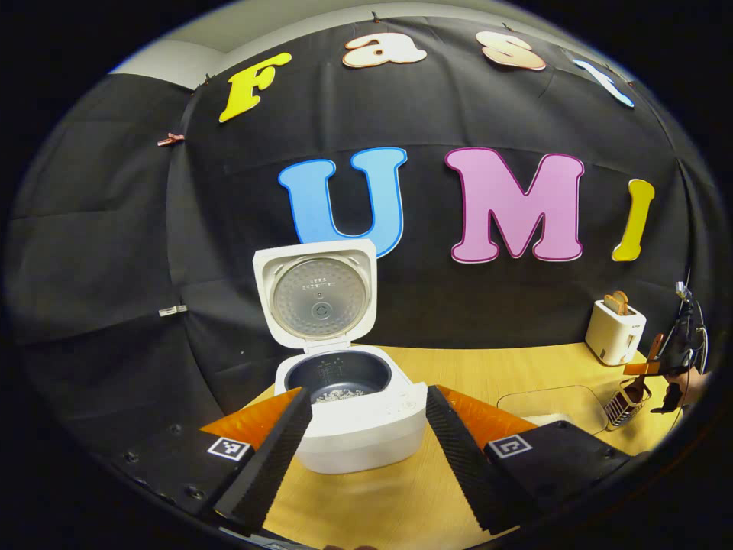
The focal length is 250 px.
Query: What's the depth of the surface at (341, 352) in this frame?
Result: From the viewpoint of this photo, the surface at (341, 352) is 50.6 cm away.
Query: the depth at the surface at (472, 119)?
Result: The estimated depth of the surface at (472, 119) from the camera is 40.9 cm.
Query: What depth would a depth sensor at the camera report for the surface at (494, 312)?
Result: The surface at (494, 312) is at a depth of 59.5 cm.
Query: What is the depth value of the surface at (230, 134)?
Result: Looking through the camera, the surface at (230, 134) is about 55.3 cm away.
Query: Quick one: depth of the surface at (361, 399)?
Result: The z-distance from the camera to the surface at (361, 399) is 28.7 cm.
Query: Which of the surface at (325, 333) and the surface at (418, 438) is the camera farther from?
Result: Comparing how far the surface at (325, 333) and the surface at (418, 438) are from the camera, the farther is the surface at (325, 333).
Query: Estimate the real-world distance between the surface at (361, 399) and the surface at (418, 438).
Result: A string stretched from the surface at (361, 399) to the surface at (418, 438) would measure 12.6 cm.
